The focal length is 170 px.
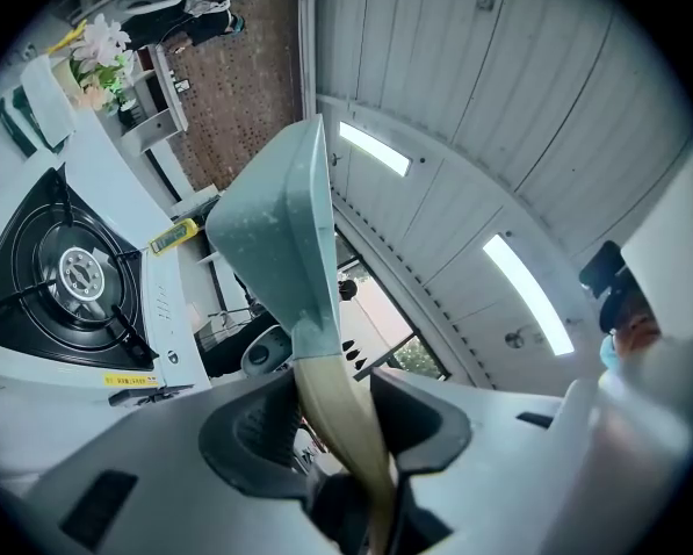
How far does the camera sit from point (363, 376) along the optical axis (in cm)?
239.0

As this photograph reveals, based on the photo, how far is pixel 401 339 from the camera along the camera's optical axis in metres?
2.735

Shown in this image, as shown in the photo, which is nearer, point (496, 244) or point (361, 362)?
point (496, 244)

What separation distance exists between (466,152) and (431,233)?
105.7 cm

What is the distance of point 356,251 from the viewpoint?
3.432m

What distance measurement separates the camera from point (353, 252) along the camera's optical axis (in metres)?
3.416

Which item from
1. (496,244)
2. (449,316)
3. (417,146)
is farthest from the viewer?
(449,316)

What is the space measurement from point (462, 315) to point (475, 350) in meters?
0.628

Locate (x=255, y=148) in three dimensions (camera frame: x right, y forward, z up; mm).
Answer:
(-1512, 2401, 2241)

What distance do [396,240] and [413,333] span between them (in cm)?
156.9

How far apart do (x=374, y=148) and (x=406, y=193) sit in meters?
0.721

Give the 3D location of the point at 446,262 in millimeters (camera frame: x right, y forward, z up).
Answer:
(1304, 2142, 194)

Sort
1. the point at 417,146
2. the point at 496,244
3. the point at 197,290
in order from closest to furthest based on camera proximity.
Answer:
the point at 496,244 < the point at 417,146 < the point at 197,290

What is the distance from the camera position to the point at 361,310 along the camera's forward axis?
2908 millimetres

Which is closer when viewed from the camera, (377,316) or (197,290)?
(197,290)

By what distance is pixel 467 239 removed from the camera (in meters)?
1.734

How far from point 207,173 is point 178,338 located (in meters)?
3.254

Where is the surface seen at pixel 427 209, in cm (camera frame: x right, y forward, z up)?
(100.4, 200.6, 83.8)

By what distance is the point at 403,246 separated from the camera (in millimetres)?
2737

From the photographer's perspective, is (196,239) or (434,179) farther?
(196,239)

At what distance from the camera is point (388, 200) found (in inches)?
98.65

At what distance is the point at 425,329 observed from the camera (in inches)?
104.84

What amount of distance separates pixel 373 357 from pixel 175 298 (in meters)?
2.639
